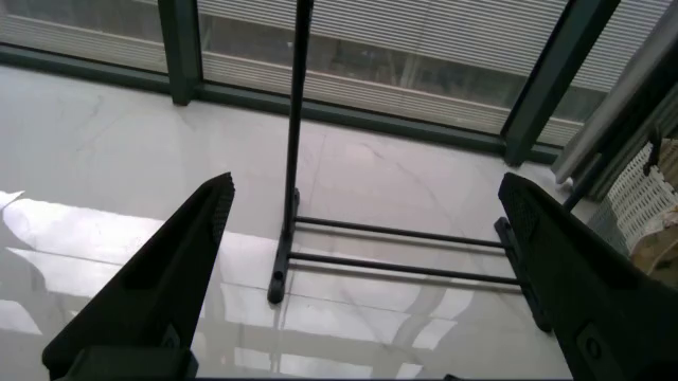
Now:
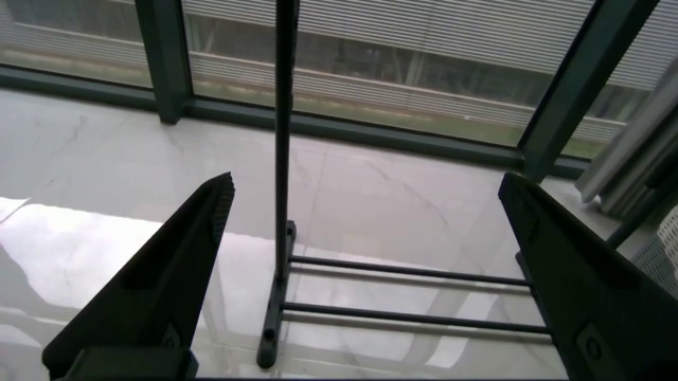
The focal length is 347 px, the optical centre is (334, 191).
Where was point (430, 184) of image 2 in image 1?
[420, 164]
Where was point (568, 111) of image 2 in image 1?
[543, 100]
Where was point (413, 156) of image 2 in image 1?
[405, 140]
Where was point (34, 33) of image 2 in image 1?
[57, 19]
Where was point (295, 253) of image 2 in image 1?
[299, 214]
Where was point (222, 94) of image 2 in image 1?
[230, 80]
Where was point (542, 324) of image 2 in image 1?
[514, 277]
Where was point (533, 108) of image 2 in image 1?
[512, 103]
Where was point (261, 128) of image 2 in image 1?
[266, 111]
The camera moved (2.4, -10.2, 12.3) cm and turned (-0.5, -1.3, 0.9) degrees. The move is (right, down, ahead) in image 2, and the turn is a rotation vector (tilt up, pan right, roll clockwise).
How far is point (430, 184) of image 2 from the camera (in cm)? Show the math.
In image 1: (420, 164)
Lens distortion: small
Without the rotation = (420, 164) rotated by (0.5, 1.3, -0.9) degrees = (428, 159)
Disparity in y = 159 - 184 = -25 px
Pixels from centre = 159 - 191 = -32 px
Depth = (focal length * move down - pixels from centre * move ahead) / disparity = (347 * (-10.2) - (-32) * 12.3) / (-25) = (-3539.4 - (-393.6)) / (-25) = -3145.8 / (-25) = 125.8 cm
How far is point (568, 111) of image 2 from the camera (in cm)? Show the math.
In image 1: (543, 100)
Lens distortion: small
Without the rotation = (543, 100) rotated by (0.5, 1.3, -0.9) degrees = (553, 92)
Disparity in y = 92 - 111 = -19 px
Pixels from centre = 92 - 191 = -99 px
Depth = (focal length * move down - pixels from centre * move ahead) / disparity = (347 * (-10.2) - (-99) * 12.3) / (-19) = (-3539.4 - (-1217.7)) / (-19) = -2321.7 / (-19) = 122.2 cm
